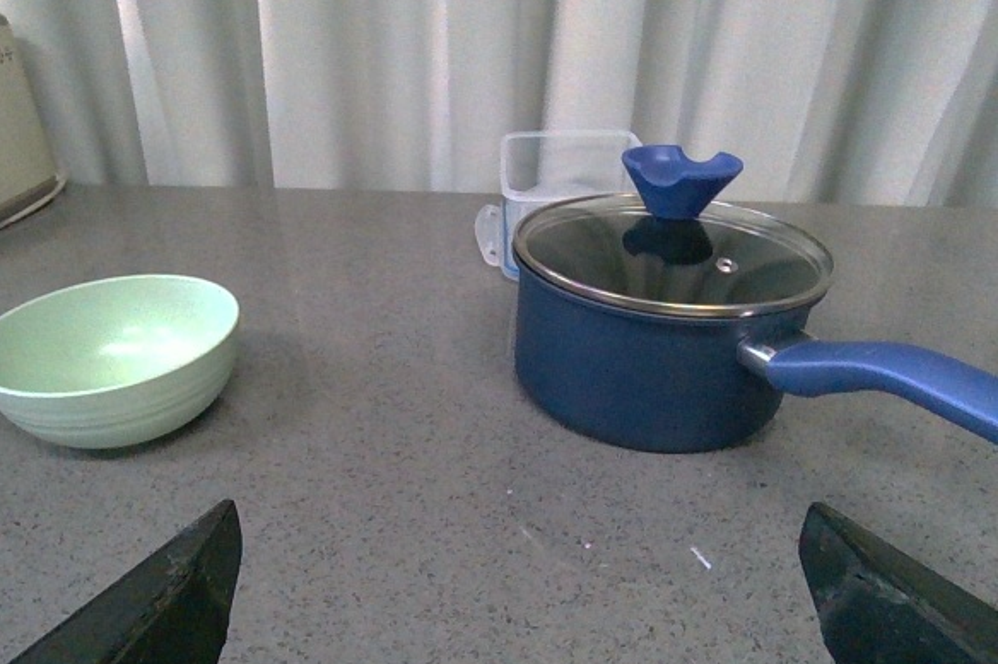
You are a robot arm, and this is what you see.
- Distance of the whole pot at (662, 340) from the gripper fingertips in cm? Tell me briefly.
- The whole pot at (662, 340) is 24.3 cm away.
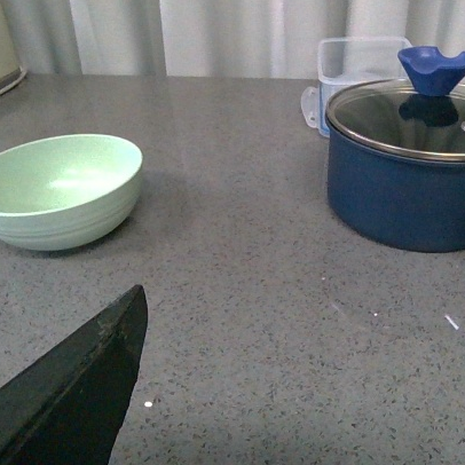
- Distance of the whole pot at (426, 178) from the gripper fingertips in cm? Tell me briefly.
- The whole pot at (426, 178) is 24.4 cm away.
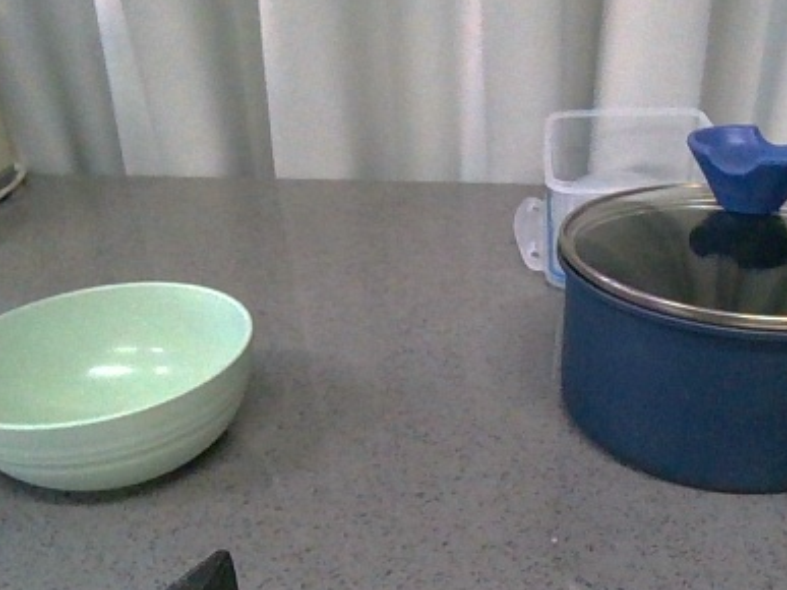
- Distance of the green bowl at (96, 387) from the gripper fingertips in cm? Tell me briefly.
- The green bowl at (96, 387) is 38.3 cm away.
